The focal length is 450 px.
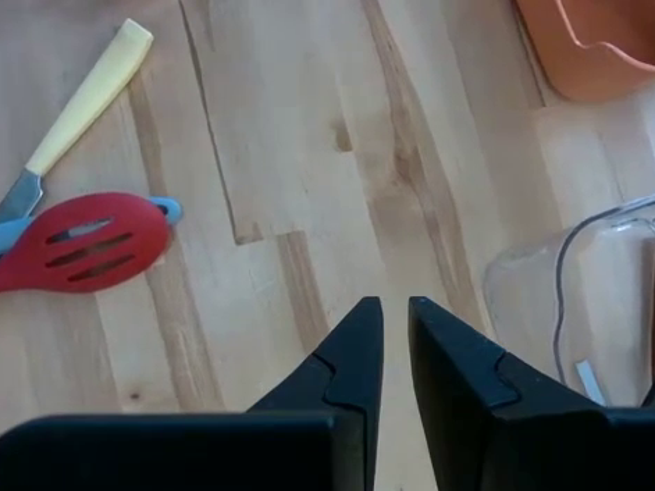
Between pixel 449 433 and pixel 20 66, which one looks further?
pixel 20 66

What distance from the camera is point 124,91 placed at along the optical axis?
29.6 centimetres

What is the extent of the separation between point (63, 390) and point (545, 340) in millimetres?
304

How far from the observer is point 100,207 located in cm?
26.4

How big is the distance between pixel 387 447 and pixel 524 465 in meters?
0.254

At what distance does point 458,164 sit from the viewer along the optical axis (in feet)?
1.003

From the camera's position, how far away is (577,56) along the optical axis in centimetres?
26.8

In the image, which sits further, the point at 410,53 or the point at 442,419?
the point at 410,53

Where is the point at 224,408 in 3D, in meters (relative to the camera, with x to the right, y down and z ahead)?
(-0.062, 0.099, 0.281)

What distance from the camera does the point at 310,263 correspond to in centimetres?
29.3

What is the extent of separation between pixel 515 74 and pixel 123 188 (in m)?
0.275

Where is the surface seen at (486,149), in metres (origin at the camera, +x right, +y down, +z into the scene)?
(0.110, -0.067, 0.308)

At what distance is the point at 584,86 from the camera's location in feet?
0.950

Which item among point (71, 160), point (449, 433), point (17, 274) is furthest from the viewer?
point (71, 160)

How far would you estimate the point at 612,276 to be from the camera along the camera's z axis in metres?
0.305

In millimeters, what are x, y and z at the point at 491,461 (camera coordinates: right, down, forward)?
(23, 30, 60)

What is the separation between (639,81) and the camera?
0.843ft

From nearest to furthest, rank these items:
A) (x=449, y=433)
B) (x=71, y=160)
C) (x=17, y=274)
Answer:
1. (x=449, y=433)
2. (x=17, y=274)
3. (x=71, y=160)

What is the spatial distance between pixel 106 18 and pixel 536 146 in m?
0.298

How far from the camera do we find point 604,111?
31.7 centimetres

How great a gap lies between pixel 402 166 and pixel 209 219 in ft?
0.426

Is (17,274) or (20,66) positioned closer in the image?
(17,274)

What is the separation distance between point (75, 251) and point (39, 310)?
1.96 inches
